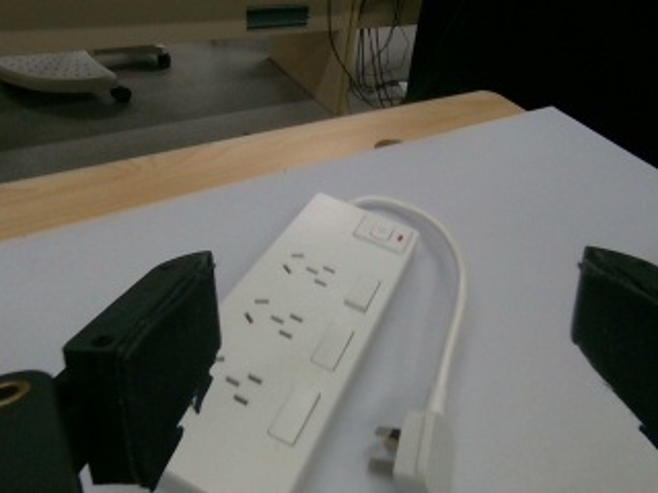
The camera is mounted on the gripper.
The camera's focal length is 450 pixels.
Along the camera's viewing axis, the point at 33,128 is 151.3 cm out.
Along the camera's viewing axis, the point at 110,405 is 6.5 cm out.
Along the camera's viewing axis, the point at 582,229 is 39.2 cm out.
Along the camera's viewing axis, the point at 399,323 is 29.6 cm out.
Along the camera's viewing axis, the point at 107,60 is 186.2 cm out.
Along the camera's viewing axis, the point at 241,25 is 137.2 cm out.
